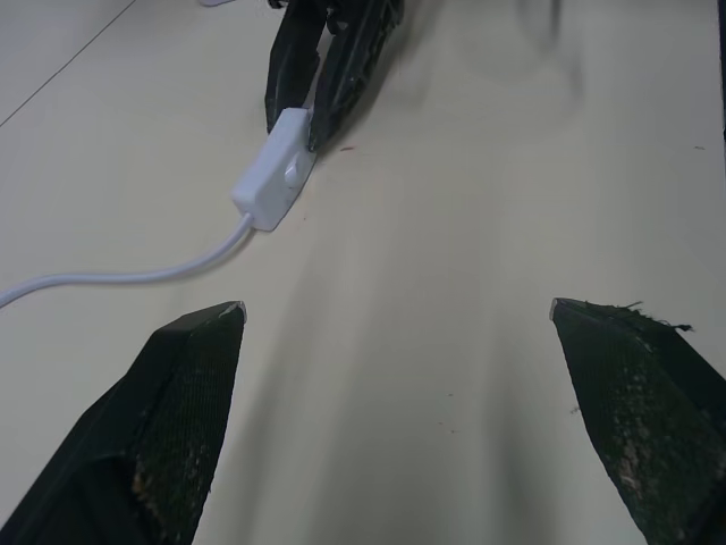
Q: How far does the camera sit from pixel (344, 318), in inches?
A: approximately 7.0 in
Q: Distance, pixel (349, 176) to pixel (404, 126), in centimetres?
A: approximately 4.1 cm
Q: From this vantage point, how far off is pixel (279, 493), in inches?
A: approximately 5.8 in
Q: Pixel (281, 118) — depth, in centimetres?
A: approximately 20.7 cm
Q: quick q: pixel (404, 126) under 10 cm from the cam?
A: no
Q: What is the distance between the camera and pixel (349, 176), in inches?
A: approximately 8.5 in
